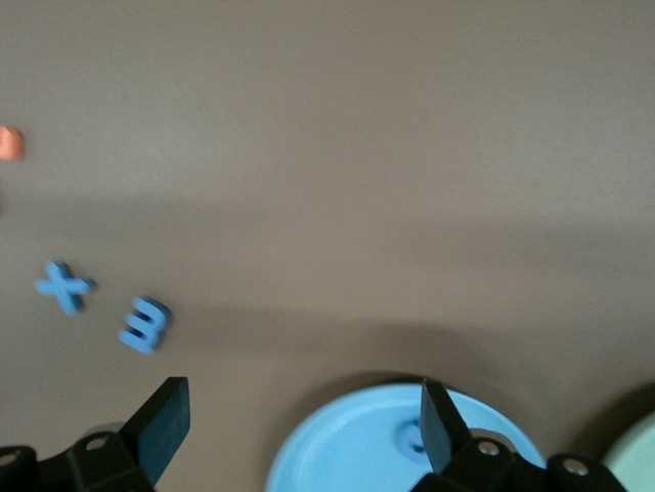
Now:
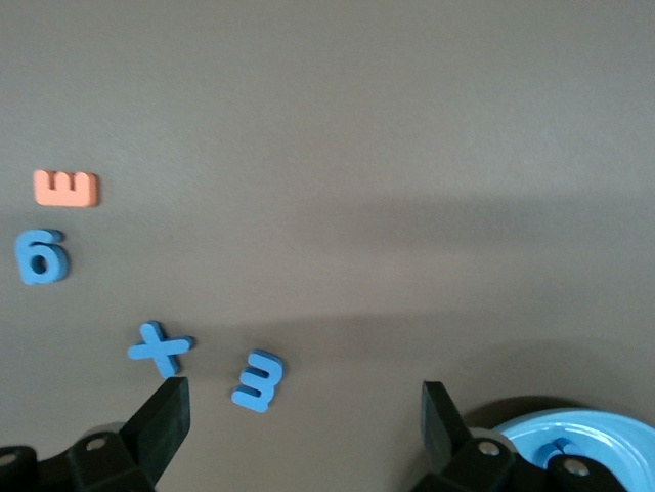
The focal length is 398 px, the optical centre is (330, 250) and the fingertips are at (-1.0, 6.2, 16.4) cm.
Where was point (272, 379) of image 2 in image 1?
[156, 325]
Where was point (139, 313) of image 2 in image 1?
[48, 253]
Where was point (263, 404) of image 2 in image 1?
[146, 346]
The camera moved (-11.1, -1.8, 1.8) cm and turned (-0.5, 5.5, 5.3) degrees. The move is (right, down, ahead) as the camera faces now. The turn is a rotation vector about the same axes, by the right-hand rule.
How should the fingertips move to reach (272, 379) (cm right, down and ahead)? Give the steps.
In image 1: (156, 325)
Lens distortion: small
Without the rotation = (156, 325) rotated by (0.5, -5.5, -5.3) degrees = (117, 343)
Disparity in x = 117 - 272 = -155 px
Pixels from centre = 117 - 330 = -213 px
Depth = (focal length * move right - pixels from centre * move ahead) / disparity = (398 * (-11.1) - (-213) * 1.8) / (-155) = (-4417.8 - (-383.4)) / (-155) = -4034.4 / (-155) = 26.0 cm
Right of the camera = (x - centre x) * depth / focal length = (272 - 330) * 26.0 / 398 = -3.8 cm
Down from the camera = (y - centre y) * depth / focal length = (379 - 250) * 26.0 / 398 = 8.4 cm
Offset = (right, down, depth) - fingertips = (-3.8, 8.4, 26.0) - (-1.0, 6.2, 16.4) = (-2.8, 2.2, 9.6) cm
Is that point where the fingertips would close? no
